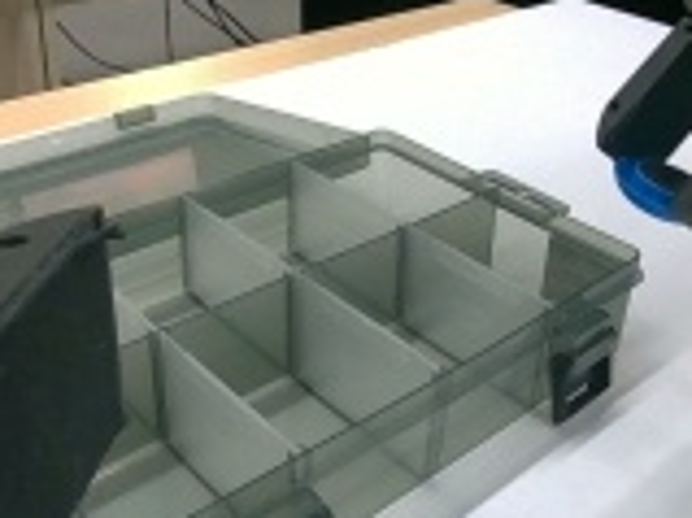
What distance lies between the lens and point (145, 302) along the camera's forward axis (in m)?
0.346

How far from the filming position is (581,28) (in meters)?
0.699

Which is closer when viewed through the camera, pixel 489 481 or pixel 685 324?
pixel 489 481

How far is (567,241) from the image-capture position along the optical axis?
1.083 ft

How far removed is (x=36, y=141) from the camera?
0.448 meters

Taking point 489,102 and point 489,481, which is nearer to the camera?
point 489,481

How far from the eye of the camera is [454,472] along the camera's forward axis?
0.282 m

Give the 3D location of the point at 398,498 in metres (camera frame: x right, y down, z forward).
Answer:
(0.015, 0.067, 0.270)

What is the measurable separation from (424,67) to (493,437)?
35.2 centimetres

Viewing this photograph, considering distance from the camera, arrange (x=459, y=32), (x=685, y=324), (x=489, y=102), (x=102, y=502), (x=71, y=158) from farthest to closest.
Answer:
1. (x=459, y=32)
2. (x=489, y=102)
3. (x=71, y=158)
4. (x=685, y=324)
5. (x=102, y=502)

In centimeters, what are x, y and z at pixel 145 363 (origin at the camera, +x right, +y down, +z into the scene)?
(-5.6, 2.9, 27.4)

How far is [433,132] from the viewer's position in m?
0.503

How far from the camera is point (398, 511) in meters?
0.268

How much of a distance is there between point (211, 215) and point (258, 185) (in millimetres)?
38

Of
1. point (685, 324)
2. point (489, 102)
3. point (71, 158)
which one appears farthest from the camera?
point (489, 102)

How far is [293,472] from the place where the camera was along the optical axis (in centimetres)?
22.5

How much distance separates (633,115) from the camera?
0.779 ft

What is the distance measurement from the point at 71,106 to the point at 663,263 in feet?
1.152

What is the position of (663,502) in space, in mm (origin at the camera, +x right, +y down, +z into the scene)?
(92, 70, 273)

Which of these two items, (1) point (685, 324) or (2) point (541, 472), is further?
(1) point (685, 324)

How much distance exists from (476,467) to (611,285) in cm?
7.1

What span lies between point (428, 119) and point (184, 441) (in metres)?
0.290

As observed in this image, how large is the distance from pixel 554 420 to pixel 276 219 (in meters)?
0.135
